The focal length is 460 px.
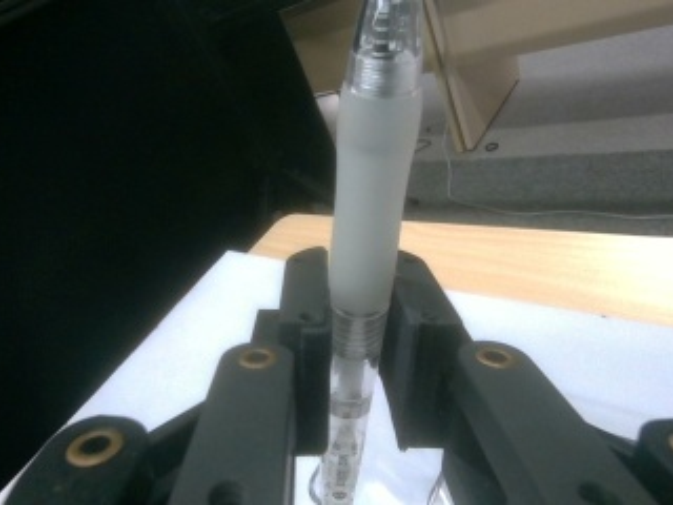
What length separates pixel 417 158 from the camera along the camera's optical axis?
1891 millimetres

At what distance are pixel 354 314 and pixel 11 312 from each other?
1078 millimetres

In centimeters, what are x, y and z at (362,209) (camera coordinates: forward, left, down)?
(7.3, -0.4, -0.7)

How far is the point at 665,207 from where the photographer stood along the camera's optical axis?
1.277m

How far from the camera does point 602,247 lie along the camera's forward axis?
36.5 cm

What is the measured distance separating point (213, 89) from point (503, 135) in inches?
43.76

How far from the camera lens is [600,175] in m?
1.436

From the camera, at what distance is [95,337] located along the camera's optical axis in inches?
40.61

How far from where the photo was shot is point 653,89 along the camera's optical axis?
1638 mm

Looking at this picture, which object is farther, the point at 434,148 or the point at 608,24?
the point at 434,148

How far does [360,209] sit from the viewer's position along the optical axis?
73 mm

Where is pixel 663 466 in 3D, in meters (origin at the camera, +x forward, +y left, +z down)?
(0.055, -0.038, 0.025)

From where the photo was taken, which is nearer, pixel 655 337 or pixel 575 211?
pixel 655 337

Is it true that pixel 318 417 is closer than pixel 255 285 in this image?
Yes

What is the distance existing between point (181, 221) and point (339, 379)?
1.155m

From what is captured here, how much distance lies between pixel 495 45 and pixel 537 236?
1.313 meters

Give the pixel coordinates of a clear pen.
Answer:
(375,190)

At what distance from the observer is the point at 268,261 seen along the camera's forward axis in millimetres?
497
